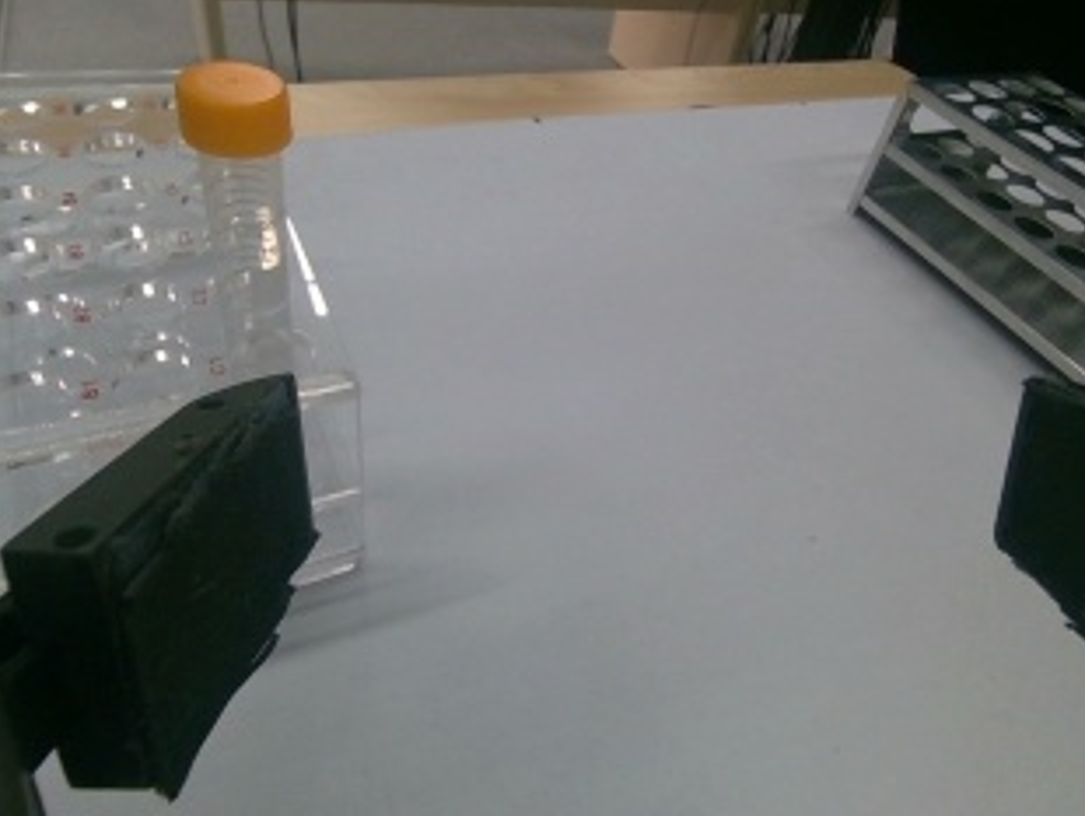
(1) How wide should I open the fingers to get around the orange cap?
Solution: Just about 0.020m.
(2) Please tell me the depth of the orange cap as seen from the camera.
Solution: Around 0.145m.
